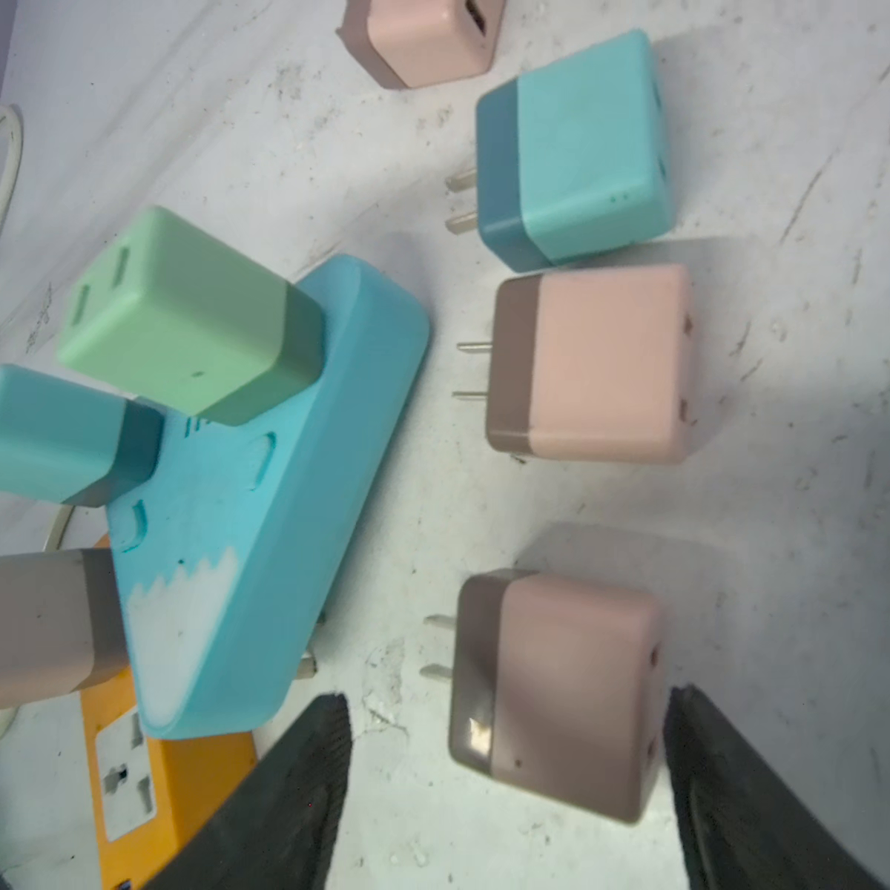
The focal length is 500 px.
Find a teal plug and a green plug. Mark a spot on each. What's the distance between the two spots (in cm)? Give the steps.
Teal plug: at (572, 143), depth ≈ 11.9 cm
Green plug: at (191, 328), depth ≈ 11.2 cm
Offset in the image plane ≈ 9.6 cm
Depth offset = 11.9 - 11.2 = 0.7 cm
Total distance = sqrt(offset in the image plane^2 + depth offset^2) = sqrt(9.6^2 + 0.7^2) = 9.6 cm
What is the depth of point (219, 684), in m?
0.134
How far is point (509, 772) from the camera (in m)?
0.109
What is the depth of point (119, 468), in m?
0.165
